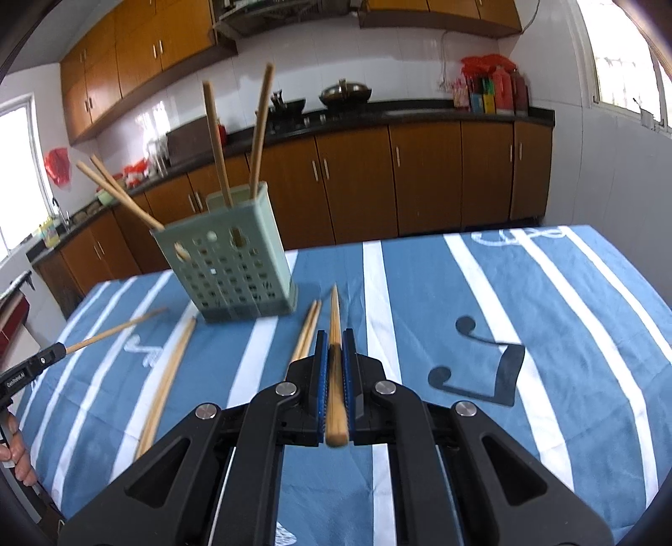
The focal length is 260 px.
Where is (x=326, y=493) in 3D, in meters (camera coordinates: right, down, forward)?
(-0.007, 0.160, 0.137)

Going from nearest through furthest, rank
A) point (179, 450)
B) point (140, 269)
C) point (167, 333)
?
point (179, 450) < point (167, 333) < point (140, 269)

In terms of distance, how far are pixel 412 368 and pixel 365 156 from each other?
1253mm

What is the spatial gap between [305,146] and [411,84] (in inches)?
40.00

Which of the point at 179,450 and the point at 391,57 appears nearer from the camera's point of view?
the point at 179,450

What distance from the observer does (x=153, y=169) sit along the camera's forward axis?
1632mm

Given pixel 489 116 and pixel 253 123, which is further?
pixel 253 123

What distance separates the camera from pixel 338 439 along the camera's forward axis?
62 mm

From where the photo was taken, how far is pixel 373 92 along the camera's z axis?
149.6 cm

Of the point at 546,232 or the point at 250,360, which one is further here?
the point at 546,232

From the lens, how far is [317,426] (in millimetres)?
62

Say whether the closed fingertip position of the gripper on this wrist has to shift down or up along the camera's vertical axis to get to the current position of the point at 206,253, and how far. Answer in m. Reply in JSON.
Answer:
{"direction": "up", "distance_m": 0.057}

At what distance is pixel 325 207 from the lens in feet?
4.67

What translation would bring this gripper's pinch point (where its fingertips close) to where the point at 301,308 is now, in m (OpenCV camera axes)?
(-0.043, 0.007, 0.183)

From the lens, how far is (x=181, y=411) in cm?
20.5

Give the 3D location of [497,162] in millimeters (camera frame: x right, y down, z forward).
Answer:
(965, -658, 1234)

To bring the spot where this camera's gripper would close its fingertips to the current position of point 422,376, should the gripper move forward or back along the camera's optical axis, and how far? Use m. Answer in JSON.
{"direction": "forward", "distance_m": 0.080}

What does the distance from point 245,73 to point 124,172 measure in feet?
4.37

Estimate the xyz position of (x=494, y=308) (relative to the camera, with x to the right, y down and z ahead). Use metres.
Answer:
(0.180, 0.041, 0.254)

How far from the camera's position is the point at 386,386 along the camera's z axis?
74 millimetres

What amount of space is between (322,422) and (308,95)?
1.94m

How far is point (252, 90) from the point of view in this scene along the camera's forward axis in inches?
57.34

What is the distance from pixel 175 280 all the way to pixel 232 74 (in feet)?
5.88

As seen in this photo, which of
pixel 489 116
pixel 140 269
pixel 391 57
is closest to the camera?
pixel 489 116

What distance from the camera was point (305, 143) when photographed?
1212 mm

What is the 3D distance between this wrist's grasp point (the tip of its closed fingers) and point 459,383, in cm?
13.8

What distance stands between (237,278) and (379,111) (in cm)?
177.6
